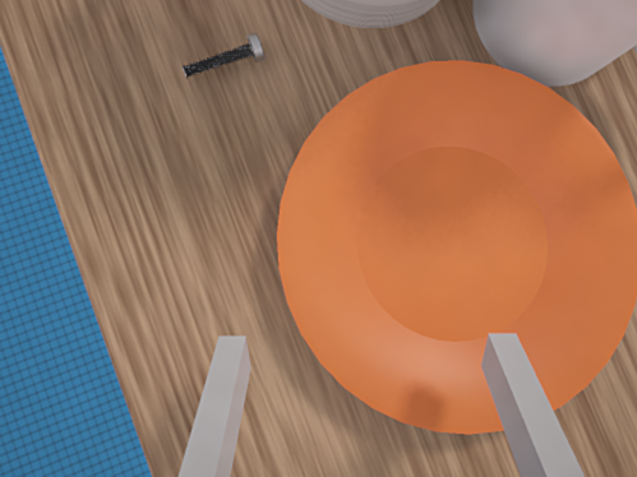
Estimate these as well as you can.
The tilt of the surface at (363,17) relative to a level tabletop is 85 deg.
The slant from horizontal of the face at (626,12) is 90 deg.
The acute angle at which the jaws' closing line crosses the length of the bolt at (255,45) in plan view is 21 deg.
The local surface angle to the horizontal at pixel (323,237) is 19 deg.
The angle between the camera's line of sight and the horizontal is 84 deg.
